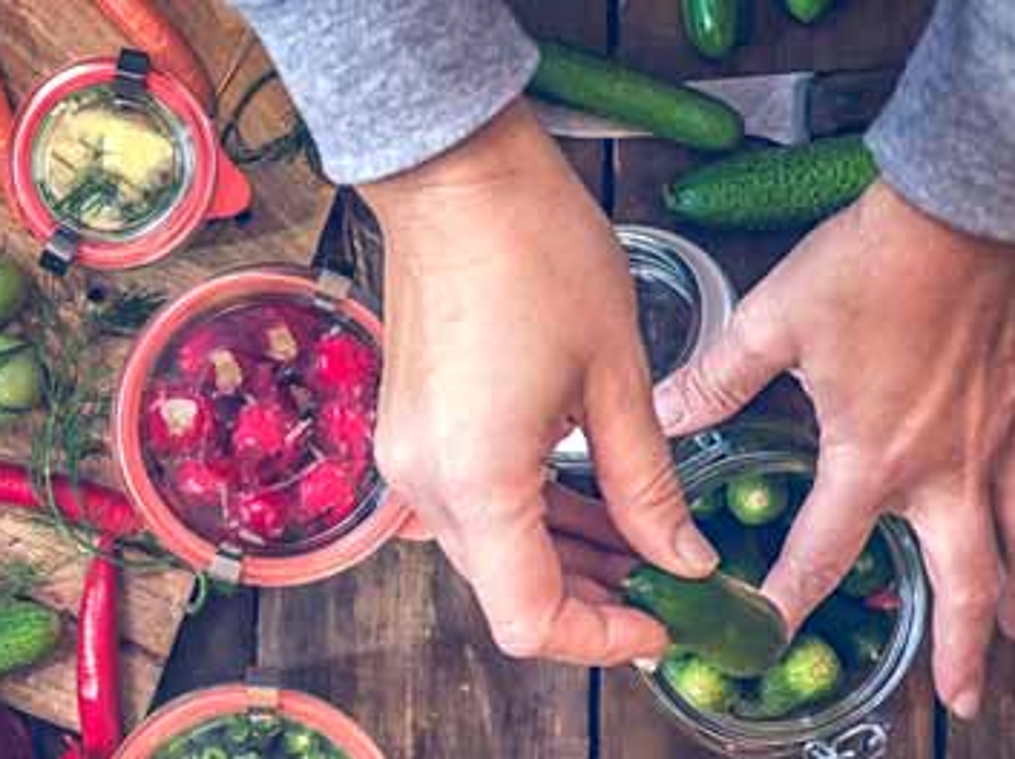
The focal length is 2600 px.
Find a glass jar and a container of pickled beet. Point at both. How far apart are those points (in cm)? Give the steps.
Glass jar: at (875, 688), depth ≈ 81.4 cm
Container of pickled beet: at (260, 426), depth ≈ 81.3 cm
Offset in the image plane ≈ 20.9 cm
Depth offset = 81.4 - 81.3 = 0.1 cm
Straight-line distance = √(offset in the image plane² + depth offset²) = √(20.9² + 0.1²) = 20.9 cm
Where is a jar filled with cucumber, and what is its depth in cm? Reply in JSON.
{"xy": [757, 654], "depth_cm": 76.3}
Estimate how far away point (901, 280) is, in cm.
71.3
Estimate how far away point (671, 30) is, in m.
0.844
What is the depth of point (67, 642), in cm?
85.7
